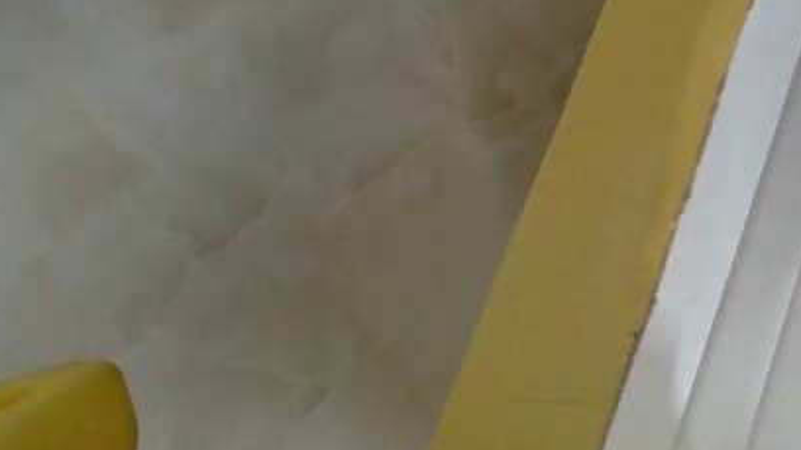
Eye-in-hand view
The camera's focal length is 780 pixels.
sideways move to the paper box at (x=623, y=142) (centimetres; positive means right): +1.8
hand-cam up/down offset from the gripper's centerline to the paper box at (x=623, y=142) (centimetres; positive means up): +1.3
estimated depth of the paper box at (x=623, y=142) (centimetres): 12.9
